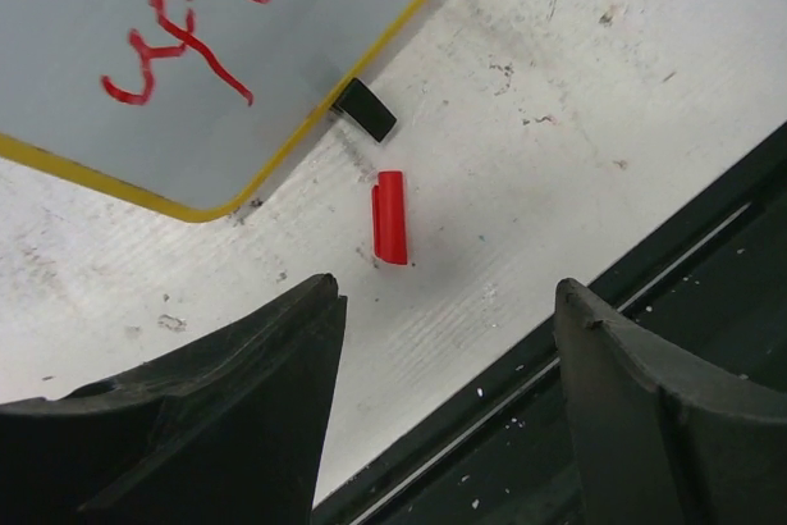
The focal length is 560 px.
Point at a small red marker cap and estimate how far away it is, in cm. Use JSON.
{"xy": [389, 205], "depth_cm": 24.5}
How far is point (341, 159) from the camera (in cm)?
24.9
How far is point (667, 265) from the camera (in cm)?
28.1
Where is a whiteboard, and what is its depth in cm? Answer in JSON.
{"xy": [152, 39], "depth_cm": 15.3}
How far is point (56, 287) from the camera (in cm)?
23.4
